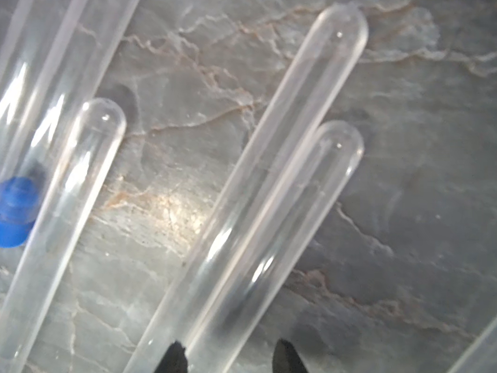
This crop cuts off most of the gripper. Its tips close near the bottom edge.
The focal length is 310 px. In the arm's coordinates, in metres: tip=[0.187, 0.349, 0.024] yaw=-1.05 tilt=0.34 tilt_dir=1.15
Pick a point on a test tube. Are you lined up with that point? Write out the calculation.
Test tube: pixel (99, 124)
Going straight down, the gripper lands at: (237, 335)
Error right in the image: about -0.045 m
Error up in the image: about 0.066 m
Image right, in the arm's axes = (cos(yaw), sin(yaw)) = (cos(-1.05), sin(-1.05)) = (0.498, -0.867)
Image up, in the arm's axes = (-sin(yaw), cos(yaw)) = (0.867, 0.498)
Move = error right * image right + error up * image up = -0.045 * (0.498, -0.867) + 0.066 * (0.867, 0.498) = (0.035, 0.072) m
Goal = tip + move = (0.187, 0.349) + (0.035, 0.072) = (0.222, 0.421) m
Length of the move = sqrt(0.035^2 + 0.072^2) = 0.080 m
Lined up (within 0.02 m)? 0.080 >= 0.02, so no
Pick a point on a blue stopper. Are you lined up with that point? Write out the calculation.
Blue stopper: pixel (5, 223)
Going straight down, the gripper lands at: (237, 335)
Error right in the image: about -0.076 m
Error up in the image: about 0.036 m
Image right, in the arm's axes = (cos(yaw), sin(yaw)) = (cos(-1.05), sin(-1.05)) = (0.498, -0.867)
Image up, in the arm's axes = (-sin(yaw), cos(yaw)) = (0.867, 0.498)
Move = error right * image right + error up * image up = -0.076 * (0.498, -0.867) + 0.036 * (0.867, 0.498) = (-0.007, 0.084) m
Goal = tip + move = (0.187, 0.349) + (-0.007, 0.084) = (0.180, 0.433) m
Length of the move = sqrt((-0.007)^2 + 0.084^2) = 0.084 m
Lined up (within 0.02 m)? 0.084 >= 0.02, so no
